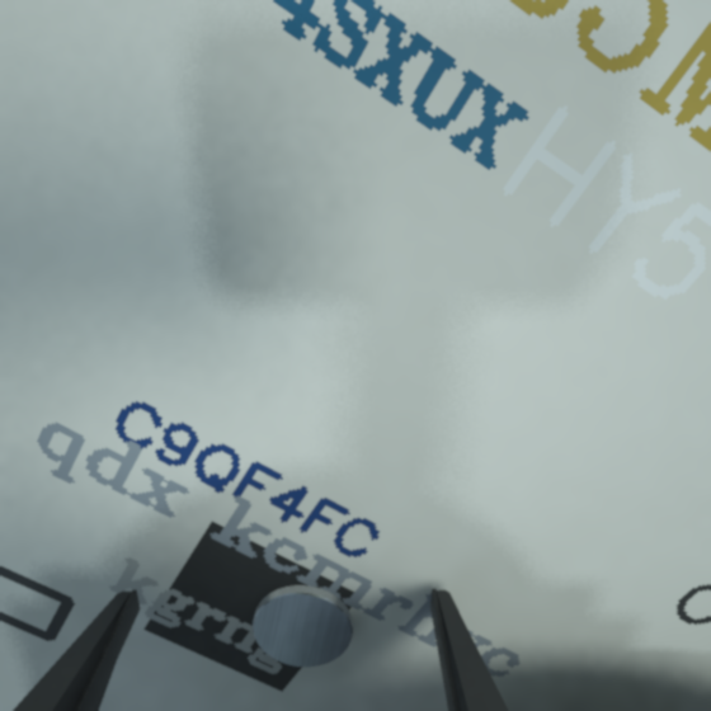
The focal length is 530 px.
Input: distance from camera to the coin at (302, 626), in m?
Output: Somewhere near 0.095m.
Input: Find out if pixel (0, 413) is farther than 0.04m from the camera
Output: yes
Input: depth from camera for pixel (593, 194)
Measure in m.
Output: Pixel (593, 194) sits about 0.068m away.
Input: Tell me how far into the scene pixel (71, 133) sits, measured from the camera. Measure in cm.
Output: It's 6.8cm away.
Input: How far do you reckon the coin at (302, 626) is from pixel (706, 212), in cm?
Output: I'd say 9.1cm.
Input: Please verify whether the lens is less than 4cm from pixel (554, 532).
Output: no
